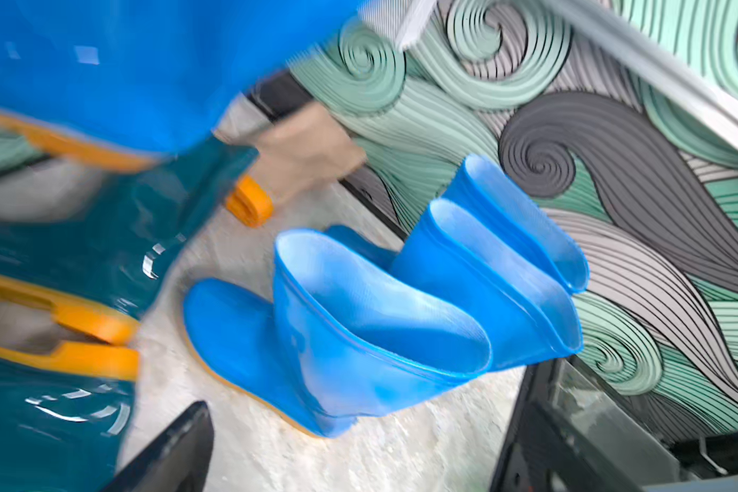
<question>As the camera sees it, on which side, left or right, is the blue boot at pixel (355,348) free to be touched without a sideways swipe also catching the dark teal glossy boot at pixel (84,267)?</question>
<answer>right</answer>
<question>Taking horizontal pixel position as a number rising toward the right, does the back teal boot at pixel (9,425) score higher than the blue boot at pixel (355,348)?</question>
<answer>no</answer>
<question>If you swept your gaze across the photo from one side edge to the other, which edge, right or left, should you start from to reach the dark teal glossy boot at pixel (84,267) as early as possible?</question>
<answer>left</answer>
